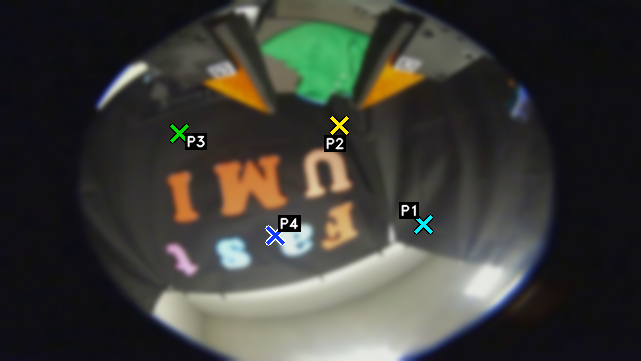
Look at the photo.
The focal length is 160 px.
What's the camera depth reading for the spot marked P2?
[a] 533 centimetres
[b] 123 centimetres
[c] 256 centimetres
[b]
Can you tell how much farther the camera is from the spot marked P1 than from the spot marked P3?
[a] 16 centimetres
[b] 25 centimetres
[b]
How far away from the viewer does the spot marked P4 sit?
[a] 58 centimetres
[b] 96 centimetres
[b]
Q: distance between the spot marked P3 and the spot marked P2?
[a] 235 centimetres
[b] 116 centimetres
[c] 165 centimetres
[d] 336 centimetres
[b]
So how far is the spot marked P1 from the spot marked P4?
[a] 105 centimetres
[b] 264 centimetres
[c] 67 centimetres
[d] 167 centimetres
[a]
